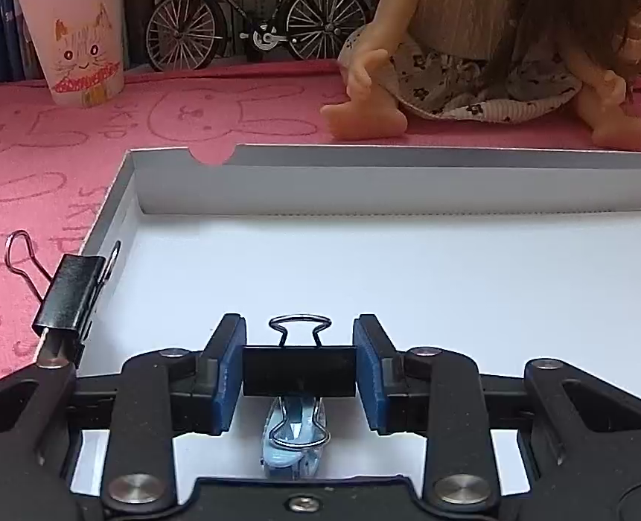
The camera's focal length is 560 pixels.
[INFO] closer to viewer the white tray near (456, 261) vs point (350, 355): point (350, 355)
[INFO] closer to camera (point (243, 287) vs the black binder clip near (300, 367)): the black binder clip near (300, 367)
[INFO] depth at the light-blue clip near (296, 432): 0.142 meters
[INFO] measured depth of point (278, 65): 0.386 meters
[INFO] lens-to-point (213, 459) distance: 0.158 meters
